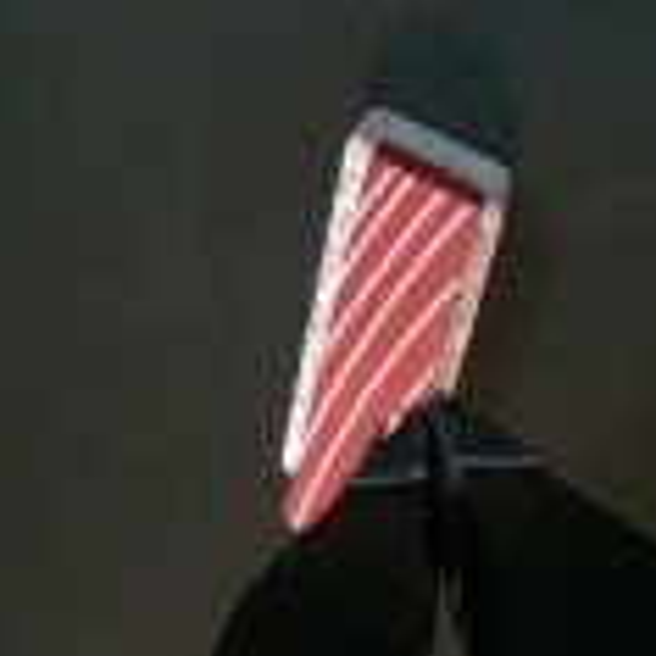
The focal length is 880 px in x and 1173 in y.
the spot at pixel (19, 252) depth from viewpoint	28.1 cm
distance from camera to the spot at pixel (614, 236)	21.4 cm
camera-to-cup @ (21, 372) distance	cup not found
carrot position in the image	carrot not visible
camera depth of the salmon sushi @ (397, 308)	21.8 cm
